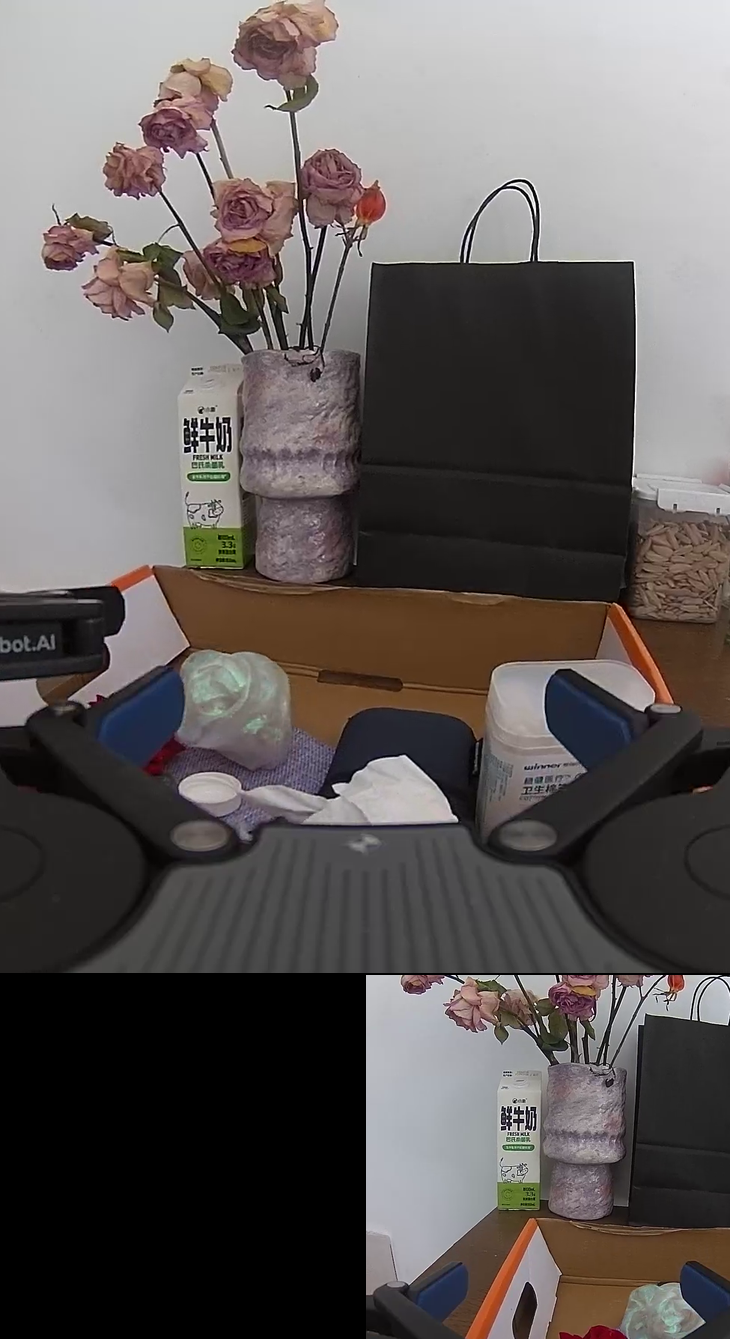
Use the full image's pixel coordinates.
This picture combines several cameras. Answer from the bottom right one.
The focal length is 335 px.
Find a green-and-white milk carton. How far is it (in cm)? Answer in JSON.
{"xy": [519, 1142], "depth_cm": 53.0}
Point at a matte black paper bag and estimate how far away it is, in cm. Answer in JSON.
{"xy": [714, 1128], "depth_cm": 46.1}
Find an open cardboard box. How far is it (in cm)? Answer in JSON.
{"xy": [666, 1253], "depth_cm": 32.8}
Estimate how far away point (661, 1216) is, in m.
0.50
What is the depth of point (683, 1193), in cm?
48.6
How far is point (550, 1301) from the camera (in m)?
0.29
